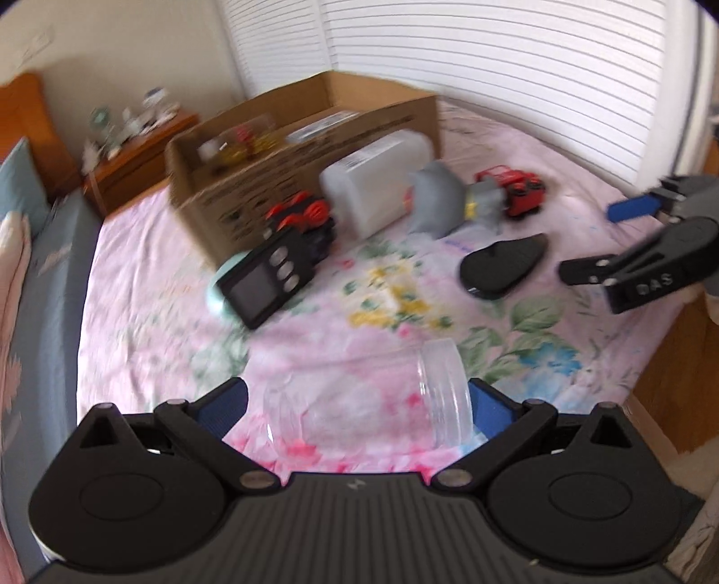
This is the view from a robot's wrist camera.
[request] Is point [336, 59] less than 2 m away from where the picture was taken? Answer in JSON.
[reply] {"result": true}
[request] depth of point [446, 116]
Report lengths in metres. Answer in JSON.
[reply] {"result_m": 0.391}
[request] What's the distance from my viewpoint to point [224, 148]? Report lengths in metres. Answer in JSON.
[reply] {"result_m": 0.345}
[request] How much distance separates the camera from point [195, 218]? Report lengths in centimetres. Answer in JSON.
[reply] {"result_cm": 22.2}
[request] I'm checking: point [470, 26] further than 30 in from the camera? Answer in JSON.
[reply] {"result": false}
